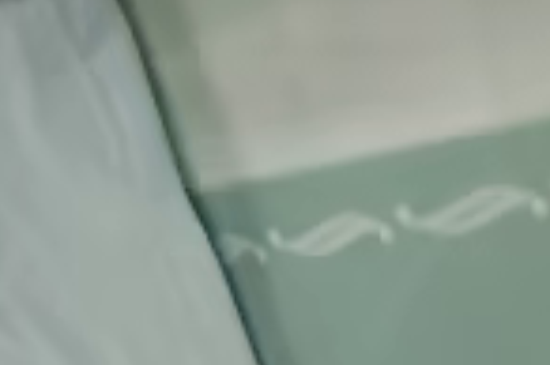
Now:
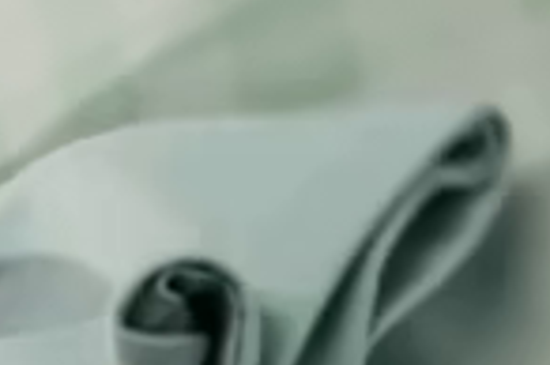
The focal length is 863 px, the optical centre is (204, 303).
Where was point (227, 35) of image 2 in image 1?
out of view
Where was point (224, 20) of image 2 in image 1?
out of view
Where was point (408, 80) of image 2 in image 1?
out of view
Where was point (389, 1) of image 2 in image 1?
out of view
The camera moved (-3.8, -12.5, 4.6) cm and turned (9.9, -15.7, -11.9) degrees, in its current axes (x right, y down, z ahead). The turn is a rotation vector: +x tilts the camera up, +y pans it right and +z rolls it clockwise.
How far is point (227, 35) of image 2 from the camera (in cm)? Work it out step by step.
Match in image 1: out of view, so can't triangulate
Estimated depth ≈ 20.5 cm
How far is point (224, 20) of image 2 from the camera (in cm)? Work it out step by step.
Match in image 1: out of view, so can't triangulate
Estimated depth ≈ 20.4 cm
